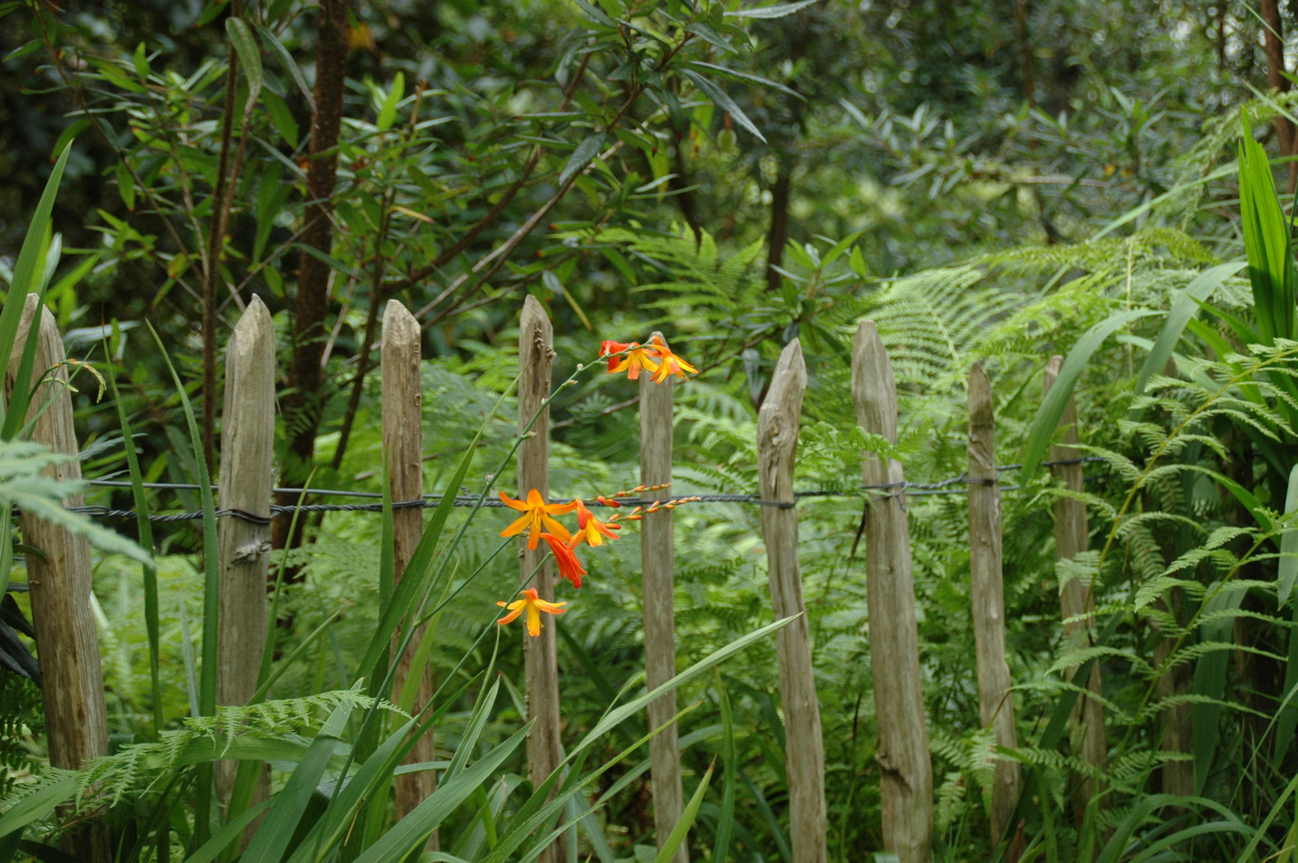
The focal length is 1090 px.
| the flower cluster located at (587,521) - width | 17.1 cm |
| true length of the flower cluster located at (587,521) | 31.7 cm |
